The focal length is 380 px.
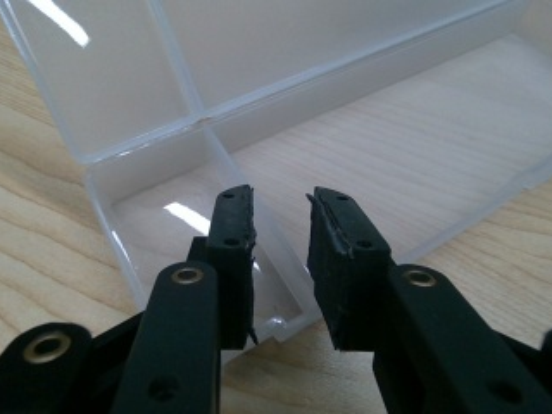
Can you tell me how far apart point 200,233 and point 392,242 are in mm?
66

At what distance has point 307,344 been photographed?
0.112 meters

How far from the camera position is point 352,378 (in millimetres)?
109

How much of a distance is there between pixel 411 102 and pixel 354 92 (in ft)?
0.084

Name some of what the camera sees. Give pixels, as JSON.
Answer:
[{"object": "clear box", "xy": [147, 78]}]

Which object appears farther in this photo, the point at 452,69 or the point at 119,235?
the point at 452,69

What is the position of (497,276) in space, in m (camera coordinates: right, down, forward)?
(0.073, 0.023, 0.128)

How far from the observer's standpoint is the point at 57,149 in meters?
0.139

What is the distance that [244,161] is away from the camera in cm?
14.0

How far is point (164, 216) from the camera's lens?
12.9cm

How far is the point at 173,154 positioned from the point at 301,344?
0.240 ft

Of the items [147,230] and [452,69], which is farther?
[452,69]

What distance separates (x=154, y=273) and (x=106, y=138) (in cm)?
5.2

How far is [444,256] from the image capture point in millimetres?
131

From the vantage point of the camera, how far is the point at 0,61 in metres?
0.161

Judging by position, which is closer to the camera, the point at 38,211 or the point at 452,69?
the point at 38,211

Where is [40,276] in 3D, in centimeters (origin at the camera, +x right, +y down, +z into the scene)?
(-7.6, 2.2, 11.5)

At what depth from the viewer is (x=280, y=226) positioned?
0.115 metres
